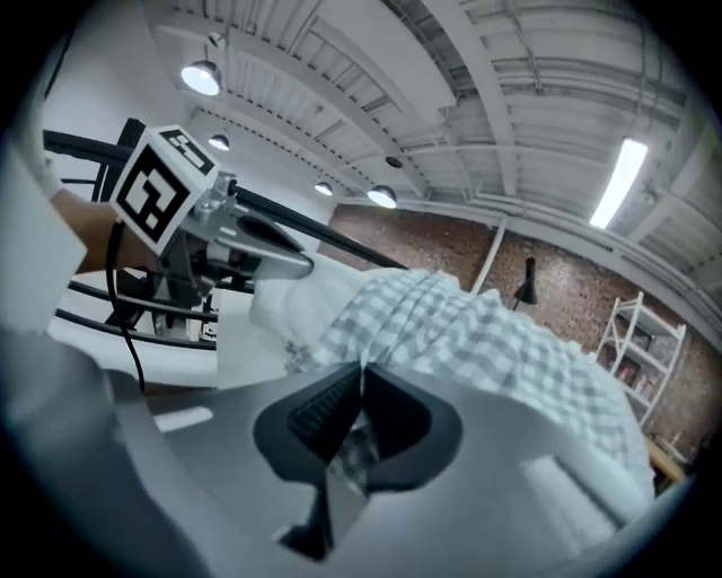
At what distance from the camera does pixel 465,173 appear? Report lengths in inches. 82.9 inches.
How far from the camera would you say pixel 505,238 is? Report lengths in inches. 90.4 inches.
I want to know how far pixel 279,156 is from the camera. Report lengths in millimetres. 4355 millimetres.
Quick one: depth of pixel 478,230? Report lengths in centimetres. 266.2 centimetres.
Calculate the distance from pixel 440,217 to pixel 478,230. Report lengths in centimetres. 87.6 centimetres.
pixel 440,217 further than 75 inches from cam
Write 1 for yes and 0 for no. 1
